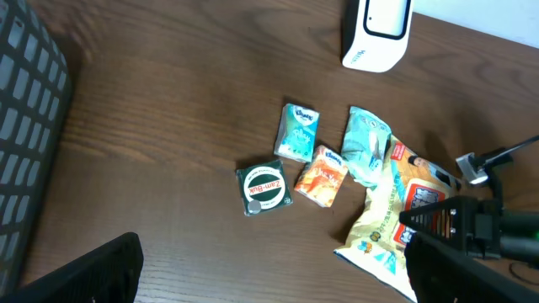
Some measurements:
How far to the side of the end effector does the pale green packet at pixel (367, 134) lie (inches)? Roughly is fine. Format: JSON Positive means right. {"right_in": 6}
Where's the snack bag at pixel (324, 172) relative to the claw, left or right? Format: JSON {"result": "right"}
Would the pale green packet at pixel (367, 134) remain out ahead of the end effector after it moves 8 in forward? Format: JSON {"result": true}
Is the snack bag at pixel (324, 172) still farther away than 16 in along the line the tool tip is pointing? Format: JSON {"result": false}
